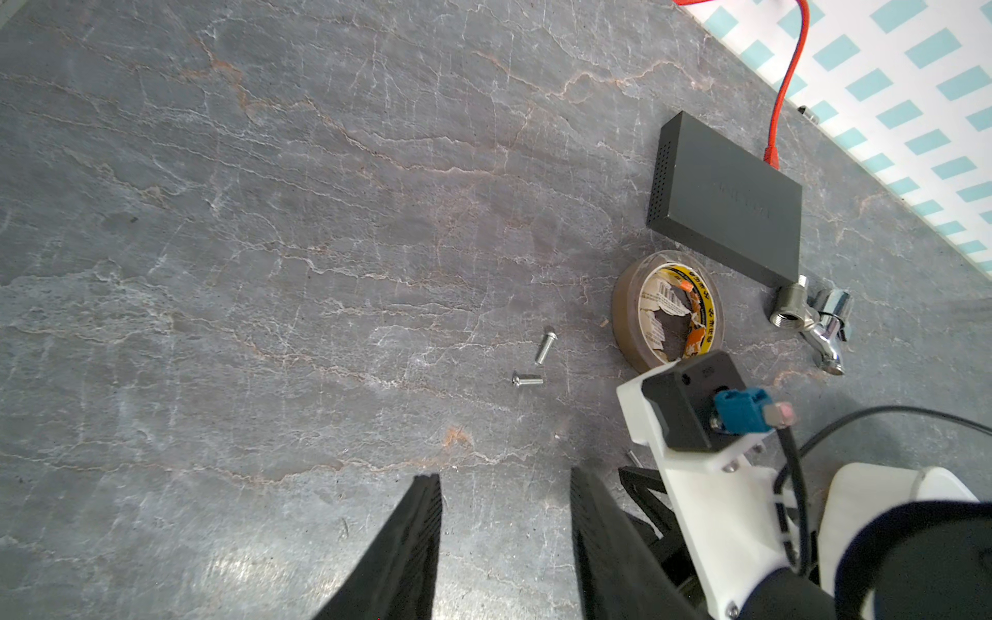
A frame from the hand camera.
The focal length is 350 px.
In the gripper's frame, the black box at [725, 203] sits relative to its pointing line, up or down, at 2.2 cm up.
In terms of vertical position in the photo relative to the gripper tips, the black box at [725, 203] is further up.
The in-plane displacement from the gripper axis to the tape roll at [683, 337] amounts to 16.0 cm right and 7.4 cm down.
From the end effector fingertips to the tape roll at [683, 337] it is 26.1 cm.
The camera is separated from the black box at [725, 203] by 30.6 cm.
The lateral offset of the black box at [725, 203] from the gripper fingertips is 19.9 cm right.
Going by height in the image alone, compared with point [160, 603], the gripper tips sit higher.
